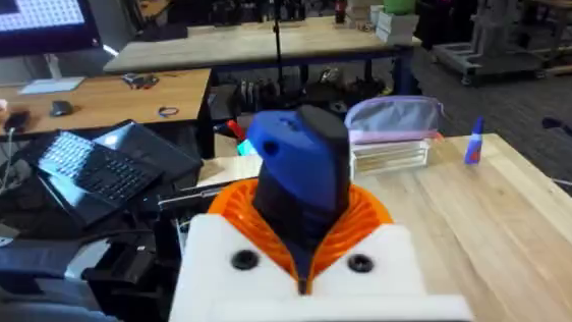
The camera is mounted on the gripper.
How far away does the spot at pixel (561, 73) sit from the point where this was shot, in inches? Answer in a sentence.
The spot at pixel (561, 73) is at a depth of 134.9 in.
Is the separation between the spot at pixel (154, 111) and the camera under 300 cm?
yes
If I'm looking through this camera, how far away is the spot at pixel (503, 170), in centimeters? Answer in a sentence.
The distance between the lens and the spot at pixel (503, 170) is 82.6 cm.
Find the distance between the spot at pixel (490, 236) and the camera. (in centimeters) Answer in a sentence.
Along the camera's viewing axis, the spot at pixel (490, 236) is 65.6 cm out.
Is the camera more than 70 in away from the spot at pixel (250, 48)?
yes
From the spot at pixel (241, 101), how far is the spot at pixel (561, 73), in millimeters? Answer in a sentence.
The 3D distance between the spot at pixel (241, 101) and the spot at pixel (561, 73) comes to 2989 mm.
